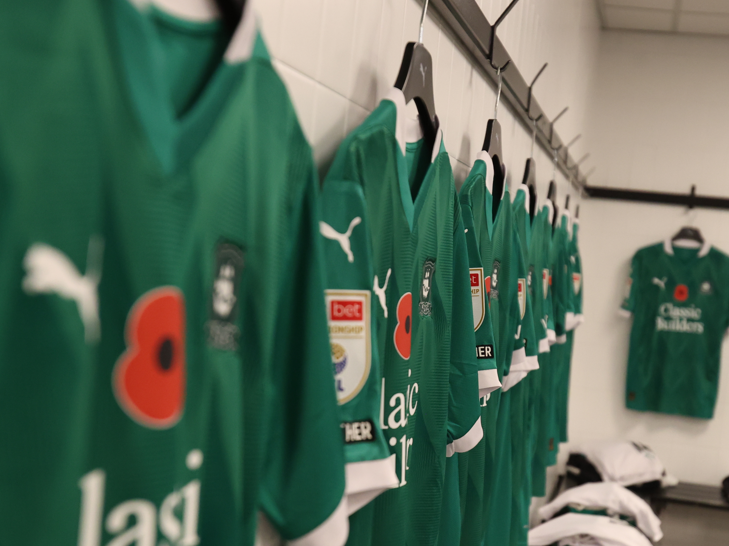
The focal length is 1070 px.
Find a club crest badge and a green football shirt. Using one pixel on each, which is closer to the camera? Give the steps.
Club crest badge: pixel (225, 296), depth ≈ 75.4 cm
Green football shirt: pixel (681, 326), depth ≈ 394.1 cm
Compare the depths: 75.4 < 394.1
Answer: club crest badge
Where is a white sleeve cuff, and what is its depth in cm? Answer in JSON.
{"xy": [321, 539], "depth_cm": 87.6}
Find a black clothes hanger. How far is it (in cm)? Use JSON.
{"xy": [422, 72], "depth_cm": 116.5}
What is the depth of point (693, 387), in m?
3.962
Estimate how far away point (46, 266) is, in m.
0.617
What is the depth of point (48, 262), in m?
0.618
